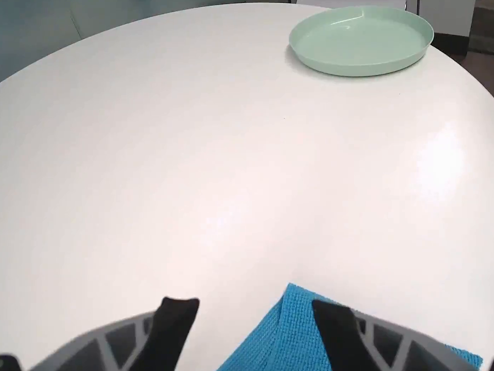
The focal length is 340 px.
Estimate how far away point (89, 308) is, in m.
0.255
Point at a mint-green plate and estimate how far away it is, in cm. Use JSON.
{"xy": [366, 40], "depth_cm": 44.9}
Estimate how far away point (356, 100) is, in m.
0.366
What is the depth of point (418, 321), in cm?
20.8
